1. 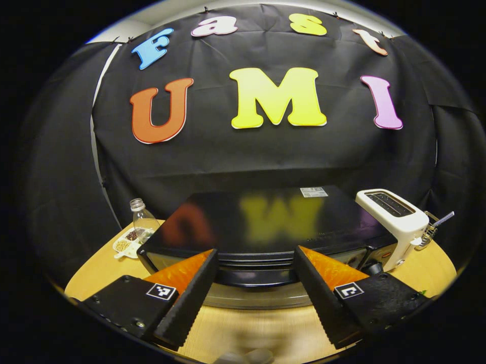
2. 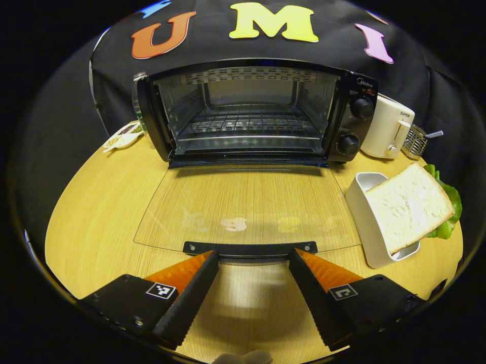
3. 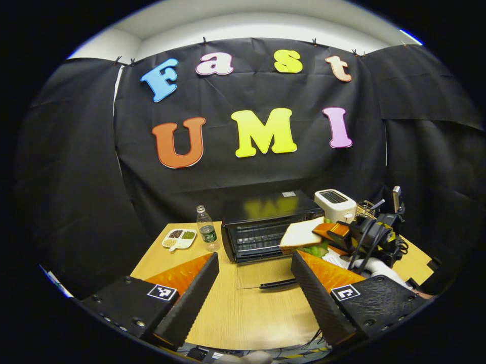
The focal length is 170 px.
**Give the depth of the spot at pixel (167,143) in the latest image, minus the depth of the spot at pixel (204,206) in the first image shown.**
55.6 centimetres.

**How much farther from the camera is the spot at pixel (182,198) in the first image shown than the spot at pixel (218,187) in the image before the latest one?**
35.4 centimetres.

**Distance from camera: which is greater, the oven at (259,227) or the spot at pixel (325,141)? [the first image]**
The spot at pixel (325,141).

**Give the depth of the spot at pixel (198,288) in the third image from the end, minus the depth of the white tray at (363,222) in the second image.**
-6.9 centimetres.

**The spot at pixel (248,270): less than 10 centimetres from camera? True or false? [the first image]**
False.

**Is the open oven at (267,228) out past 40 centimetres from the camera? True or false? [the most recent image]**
True.

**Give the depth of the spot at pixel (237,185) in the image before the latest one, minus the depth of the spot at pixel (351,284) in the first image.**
18.6 centimetres.

